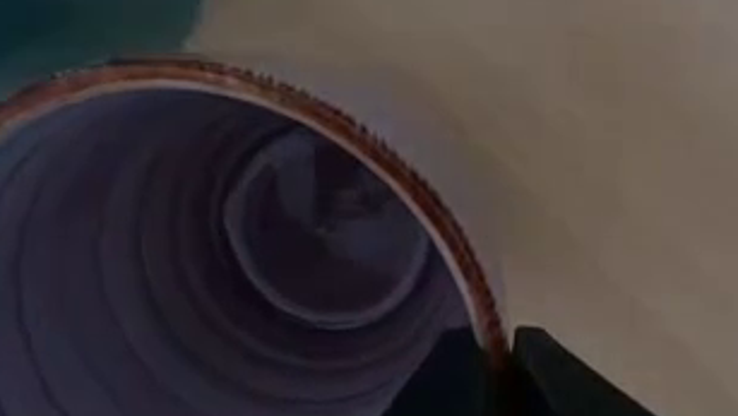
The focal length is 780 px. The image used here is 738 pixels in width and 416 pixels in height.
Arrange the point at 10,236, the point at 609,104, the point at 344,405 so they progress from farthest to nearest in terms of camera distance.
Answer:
1. the point at 609,104
2. the point at 344,405
3. the point at 10,236

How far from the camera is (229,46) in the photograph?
0.668 ft

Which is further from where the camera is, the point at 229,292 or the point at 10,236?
the point at 229,292

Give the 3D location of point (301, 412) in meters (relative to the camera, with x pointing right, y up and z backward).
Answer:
(-0.013, -0.039, -0.151)

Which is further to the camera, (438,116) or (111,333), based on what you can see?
(438,116)

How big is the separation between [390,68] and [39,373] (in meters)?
0.104

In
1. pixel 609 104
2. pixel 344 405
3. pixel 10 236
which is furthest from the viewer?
pixel 609 104

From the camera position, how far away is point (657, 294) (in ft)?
0.578

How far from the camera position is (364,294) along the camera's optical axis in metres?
0.171

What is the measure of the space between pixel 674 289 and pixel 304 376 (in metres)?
0.087

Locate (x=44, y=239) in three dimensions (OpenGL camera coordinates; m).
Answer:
(-0.052, -0.005, -0.130)

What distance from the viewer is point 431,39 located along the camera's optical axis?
186 millimetres

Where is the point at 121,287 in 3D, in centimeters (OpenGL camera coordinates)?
(-4.4, -1.4, -14.5)

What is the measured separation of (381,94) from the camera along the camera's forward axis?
192mm

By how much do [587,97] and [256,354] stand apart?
93mm

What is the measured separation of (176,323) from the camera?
0.152 m

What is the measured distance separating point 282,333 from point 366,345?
0.70 inches

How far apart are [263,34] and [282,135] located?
0.150ft

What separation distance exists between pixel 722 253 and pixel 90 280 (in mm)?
132

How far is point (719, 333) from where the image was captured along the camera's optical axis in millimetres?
173

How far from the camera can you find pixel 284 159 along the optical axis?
16.7 cm

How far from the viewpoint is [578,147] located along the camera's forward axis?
0.178m

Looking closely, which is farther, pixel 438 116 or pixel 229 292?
pixel 438 116
